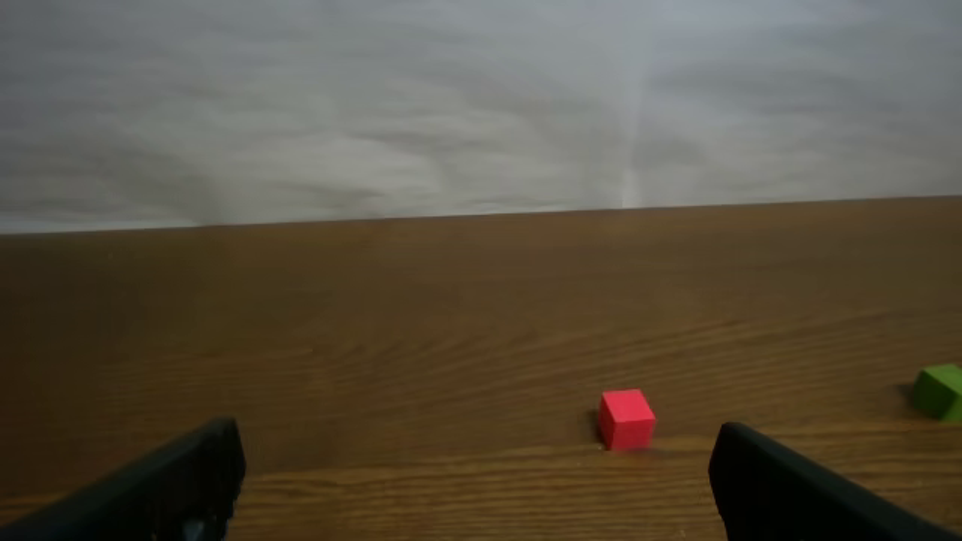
1. If the green cube at (937, 391) shifted slightly left in the frame, would the horizontal distance between the green cube at (937, 391) and the red cube at (626, 415) shrink?
Yes.
2. If the image were flipped vertically, which would be further left, the red cube at (626, 415) or the green cube at (937, 391)?
The red cube.
